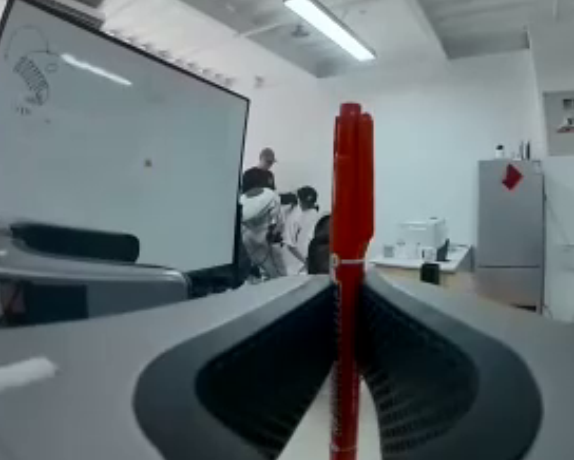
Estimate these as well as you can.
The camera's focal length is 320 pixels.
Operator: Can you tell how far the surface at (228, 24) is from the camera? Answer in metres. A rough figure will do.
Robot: About 2.54 metres from the camera.
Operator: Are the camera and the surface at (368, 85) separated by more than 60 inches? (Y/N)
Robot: Y
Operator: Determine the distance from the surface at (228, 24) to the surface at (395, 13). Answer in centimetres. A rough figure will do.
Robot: Around 156 centimetres.
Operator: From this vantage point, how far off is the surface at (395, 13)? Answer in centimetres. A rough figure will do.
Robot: Roughly 222 centimetres from the viewpoint.
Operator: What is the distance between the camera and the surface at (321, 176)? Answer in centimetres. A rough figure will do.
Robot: About 369 centimetres from the camera.
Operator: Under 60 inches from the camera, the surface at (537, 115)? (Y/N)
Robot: N
